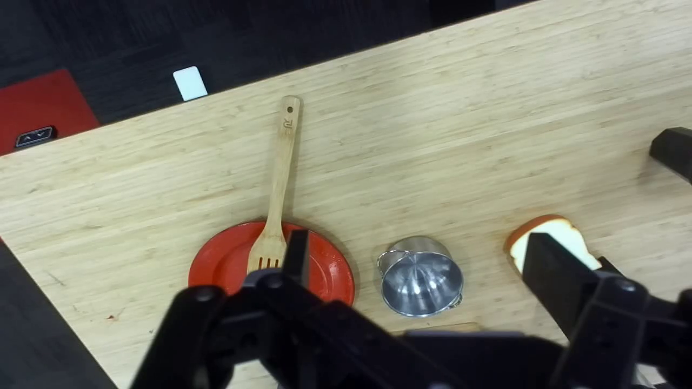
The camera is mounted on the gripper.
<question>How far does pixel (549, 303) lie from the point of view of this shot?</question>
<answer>14.1 cm.</answer>
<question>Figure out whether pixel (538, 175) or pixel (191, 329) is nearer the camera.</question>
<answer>Pixel (191, 329).</answer>
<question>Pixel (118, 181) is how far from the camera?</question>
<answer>55.7 cm.</answer>
